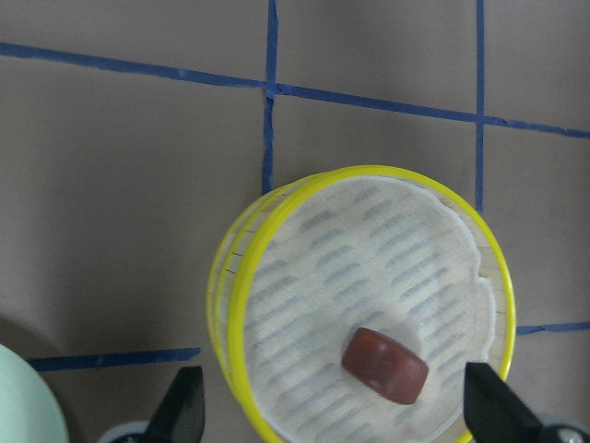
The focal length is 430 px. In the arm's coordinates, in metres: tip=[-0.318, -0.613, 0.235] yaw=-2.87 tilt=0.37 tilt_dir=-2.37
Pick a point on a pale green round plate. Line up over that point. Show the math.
Pale green round plate: at (31, 419)
Where the gripper would land: (249, 319)
Error right in the image ~ -0.154 m
Error up in the image ~ -0.080 m
Image right, in the arm's axes = (cos(yaw), sin(yaw)) = (cos(-2.87), sin(-2.87)) = (-0.963, -0.268)
Image up, in the arm's axes = (-sin(yaw), cos(yaw)) = (0.268, -0.963)
Move = error right * image right + error up * image up = -0.154 * (-0.963, -0.268) + (-0.080) * (0.268, -0.963) = (0.127, 0.118) m
New position = tip + move = (-0.318, -0.613) + (0.127, 0.118) = (-0.191, -0.495) m
Length of the move = sqrt(0.127**2 + 0.118**2) = 0.173 m
Lined up to begin with (within 0.02 m)? 0.173 >= 0.02, so no
